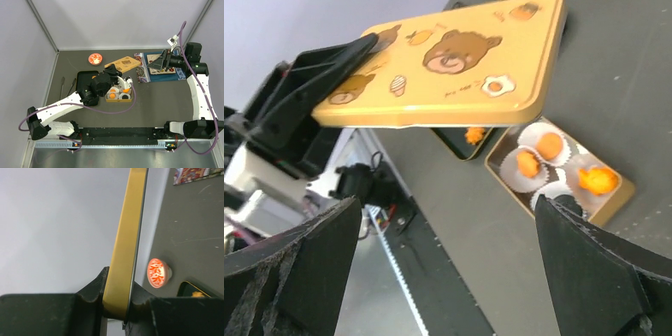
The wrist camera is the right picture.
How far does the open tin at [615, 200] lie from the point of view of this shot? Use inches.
15.7in
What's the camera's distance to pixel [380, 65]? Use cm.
26.0cm
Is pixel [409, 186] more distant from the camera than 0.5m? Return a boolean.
True
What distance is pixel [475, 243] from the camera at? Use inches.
22.6in
